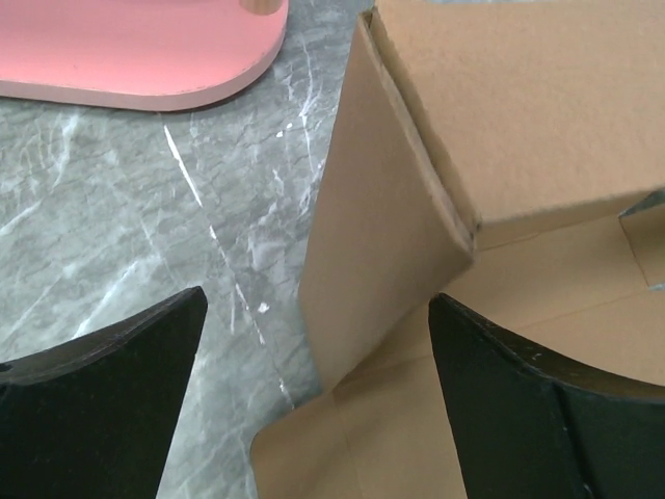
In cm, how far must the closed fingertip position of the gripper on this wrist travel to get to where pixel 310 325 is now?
8.3

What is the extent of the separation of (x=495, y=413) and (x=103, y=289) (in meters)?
0.22

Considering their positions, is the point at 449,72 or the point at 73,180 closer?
the point at 449,72

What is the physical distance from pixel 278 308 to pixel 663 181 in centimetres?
19.8

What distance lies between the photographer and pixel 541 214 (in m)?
0.07

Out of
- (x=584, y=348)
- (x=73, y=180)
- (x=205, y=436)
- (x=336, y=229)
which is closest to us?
(x=336, y=229)

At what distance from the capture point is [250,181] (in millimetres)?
268

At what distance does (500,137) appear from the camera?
77 mm

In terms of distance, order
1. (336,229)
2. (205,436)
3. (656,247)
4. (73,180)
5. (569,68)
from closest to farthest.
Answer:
(569,68)
(336,229)
(205,436)
(73,180)
(656,247)

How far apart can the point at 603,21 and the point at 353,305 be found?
0.10 m

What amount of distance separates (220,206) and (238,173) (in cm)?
2.7

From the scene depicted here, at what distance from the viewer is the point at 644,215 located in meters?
0.32

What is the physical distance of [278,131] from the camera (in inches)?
11.17

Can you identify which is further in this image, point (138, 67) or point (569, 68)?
point (138, 67)

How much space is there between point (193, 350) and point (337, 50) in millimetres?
266

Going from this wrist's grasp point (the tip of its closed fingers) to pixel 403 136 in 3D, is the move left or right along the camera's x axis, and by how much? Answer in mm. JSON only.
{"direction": "right", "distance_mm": 20}

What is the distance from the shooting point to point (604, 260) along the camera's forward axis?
298 mm

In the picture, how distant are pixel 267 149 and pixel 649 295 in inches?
11.74

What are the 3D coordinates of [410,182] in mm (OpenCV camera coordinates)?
(16, -14, 83)

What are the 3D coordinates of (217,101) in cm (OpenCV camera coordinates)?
(-7.9, -10.5, 28.2)

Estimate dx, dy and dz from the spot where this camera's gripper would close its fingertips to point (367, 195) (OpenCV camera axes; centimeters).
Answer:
(1.5, -3.2, -4.2)

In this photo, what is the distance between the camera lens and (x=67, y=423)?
0.242 feet

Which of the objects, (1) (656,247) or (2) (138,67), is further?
(1) (656,247)

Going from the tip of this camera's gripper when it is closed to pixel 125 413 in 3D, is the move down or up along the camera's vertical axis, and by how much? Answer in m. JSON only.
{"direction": "down", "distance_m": 0.020}

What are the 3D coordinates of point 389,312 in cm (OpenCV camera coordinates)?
(1.6, 1.7, 11.3)

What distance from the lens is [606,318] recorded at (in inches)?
11.23

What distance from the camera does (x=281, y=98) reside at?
11.51 inches
